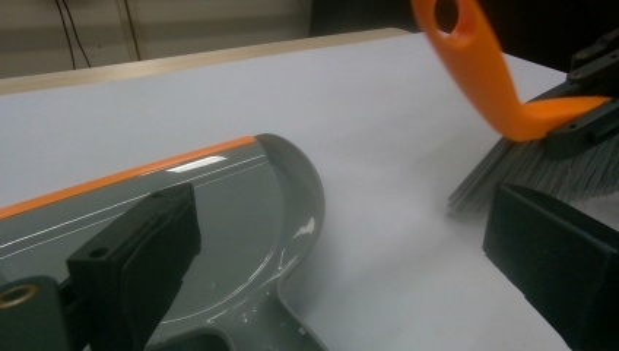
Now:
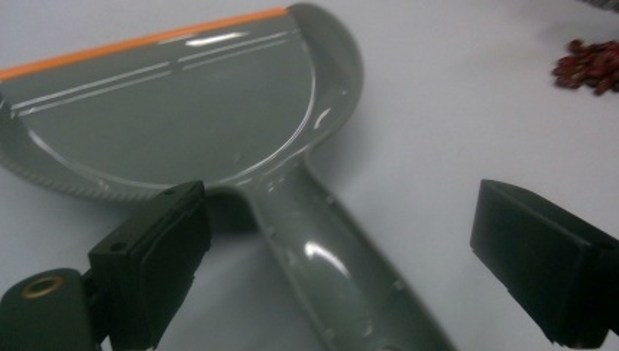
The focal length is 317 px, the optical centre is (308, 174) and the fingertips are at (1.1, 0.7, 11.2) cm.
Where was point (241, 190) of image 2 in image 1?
[217, 324]
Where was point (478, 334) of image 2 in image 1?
out of view
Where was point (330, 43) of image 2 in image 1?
[295, 166]
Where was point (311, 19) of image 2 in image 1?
[275, 146]
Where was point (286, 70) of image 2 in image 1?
[259, 193]
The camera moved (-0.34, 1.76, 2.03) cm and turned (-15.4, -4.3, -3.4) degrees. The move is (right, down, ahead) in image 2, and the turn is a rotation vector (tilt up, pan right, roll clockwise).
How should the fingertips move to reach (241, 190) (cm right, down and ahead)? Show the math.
Same point in image 1: (217, 324)
Lens distortion: small
Corrected for the turn = (217, 324) rotated by (15.4, 4.3, 3.4) degrees = (243, 223)
Disparity in y = 223 - 190 = 33 px
Pixels from centre = 223 - 174 = 49 px
Depth = (focal length * move down - pixels from centre * move ahead) / disparity = (317 * 1.76 - 49 * 2.03) / 33 = (557.92 - 99.47) / 33 = 458.45 / 33 = 13.9 cm
Right of the camera = (x - centre x) * depth / focal length = (241 - 308) * 13.9 / 317 = -2.9 cm
Down from the camera = (y - centre y) * depth / focal length = (190 - 174) * 13.9 / 317 = 0.7 cm
From the fingertips = (right, down, depth) - fingertips = (-2.9, 0.7, 13.9) - (1.1, 0.7, 11.2) = (-4.0, 0.0, 2.7) cm
Between the fingers? no
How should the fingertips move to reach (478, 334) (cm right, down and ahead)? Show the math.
Same point in image 1: out of view, so can't triangulate
Depth by eye ≈ 11.9 cm
Right of the camera = (x - centre x) * depth / focal length = (478 - 308) * 11.9 / 317 = 6.4 cm
Down from the camera = (y - centre y) * depth / focal length = (334 - 174) * 11.9 / 317 = 6.0 cm
From the fingertips = (right, down, depth) - fingertips = (6.4, 6.0, 11.9) - (1.1, 0.7, 11.2) = (5.3, 5.3, 0.7) cm
Between the fingers? no
